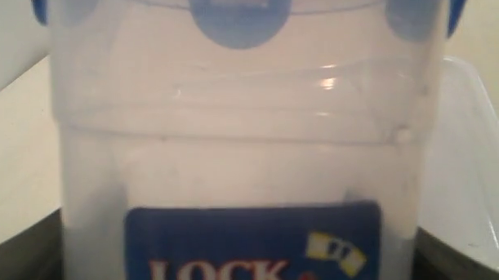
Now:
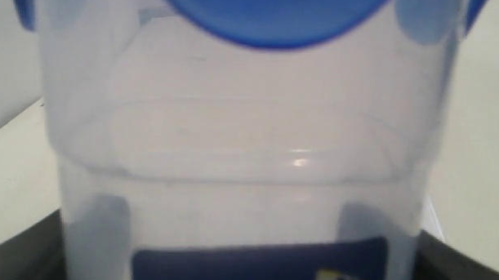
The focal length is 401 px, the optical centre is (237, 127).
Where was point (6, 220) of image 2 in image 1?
[33, 146]
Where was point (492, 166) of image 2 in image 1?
out of view
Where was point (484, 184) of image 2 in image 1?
out of view
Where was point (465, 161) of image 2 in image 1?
out of view
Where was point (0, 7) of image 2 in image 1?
out of view
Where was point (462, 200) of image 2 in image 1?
out of view
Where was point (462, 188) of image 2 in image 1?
out of view
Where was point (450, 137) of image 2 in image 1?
out of view
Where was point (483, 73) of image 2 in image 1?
out of view
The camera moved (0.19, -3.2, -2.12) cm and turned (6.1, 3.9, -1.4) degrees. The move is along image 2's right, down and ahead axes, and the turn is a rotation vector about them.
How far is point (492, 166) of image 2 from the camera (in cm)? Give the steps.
Same point in image 1: out of view, so can't triangulate
Estimated depth ≈ 29.9 cm
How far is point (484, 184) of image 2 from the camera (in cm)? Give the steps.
Same point in image 1: out of view, so can't triangulate
Estimated depth ≈ 28.5 cm
